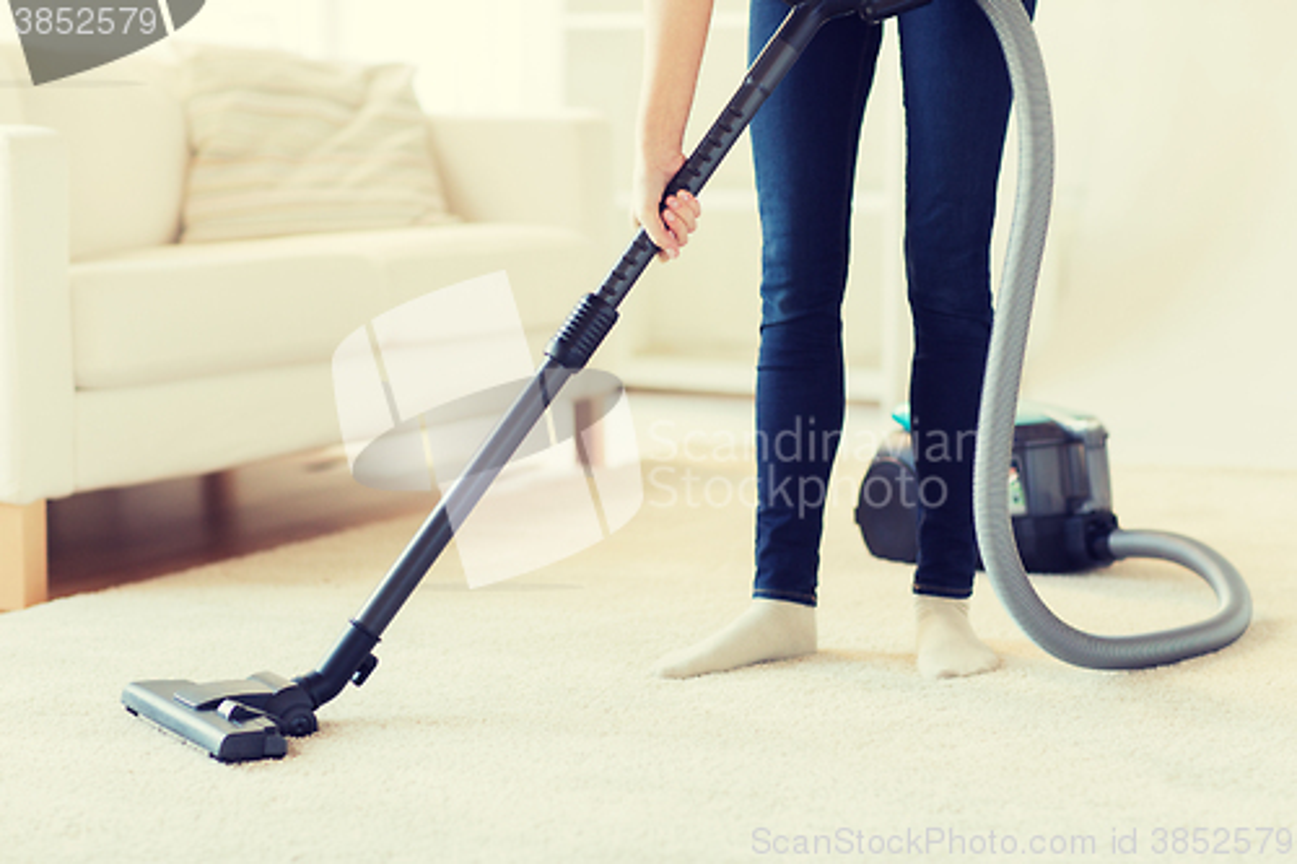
Based on this photo, what's the distance between the vacuum cleaner at (1033, 483) and the vacuum cleaner nozzle at (226, 714)? Use a full sentence. Answer: Measured in 3D, the distance from the vacuum cleaner at (1033, 483) to the vacuum cleaner nozzle at (226, 714) is 146 cm.
Based on this photo, what's the distance between the white pillow at (302, 146) and the white sock at (748, 642)? Use a full sentence. Answer: Measured in 3D, the distance from the white pillow at (302, 146) to the white sock at (748, 642) is 185 cm.
Based on this photo, what's the distance between the point at (1140, 271) and the point at (271, 144)? Use a full sentence. Answer: Measured in 3D, the distance from the point at (1140, 271) to the point at (271, 144) is 206 cm.
Based on this photo, what's the distance between the point at (278, 356) and the point at (1267, 195)? Use a full sentence. Answer: Measured in 3D, the distance from the point at (278, 356) to the point at (1267, 195) is 241 cm.
Depth reading at the white sock at (748, 642)? Use a full sentence. Answer: The estimated depth of the white sock at (748, 642) from the camera is 297 cm.
Could you estimate how far the white pillow at (302, 146) is from the camera? Use a full sentence. Answer: The distance from the camera to the white pillow at (302, 146) comes out to 437 cm.
What depth does the camera see the vacuum cleaner nozzle at (226, 714) at? Use a full sentence. Answer: In camera coordinates, the vacuum cleaner nozzle at (226, 714) has a depth of 267 cm.
